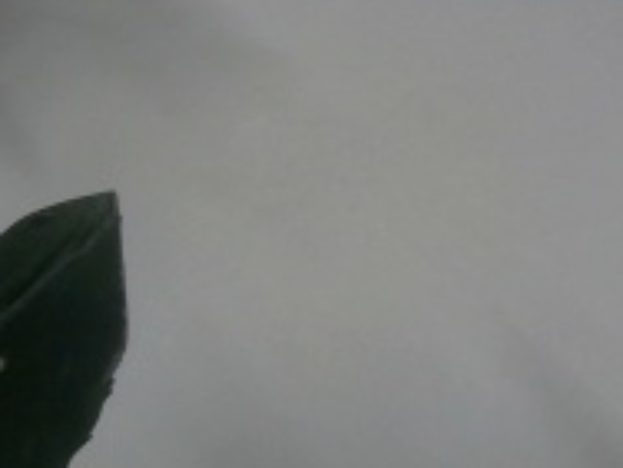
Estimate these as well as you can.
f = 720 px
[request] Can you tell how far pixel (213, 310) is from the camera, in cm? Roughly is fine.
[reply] 23
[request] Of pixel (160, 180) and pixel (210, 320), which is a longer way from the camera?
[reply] pixel (160, 180)
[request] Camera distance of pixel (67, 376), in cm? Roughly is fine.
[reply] 8
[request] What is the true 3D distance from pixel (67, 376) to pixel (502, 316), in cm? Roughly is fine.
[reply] 17
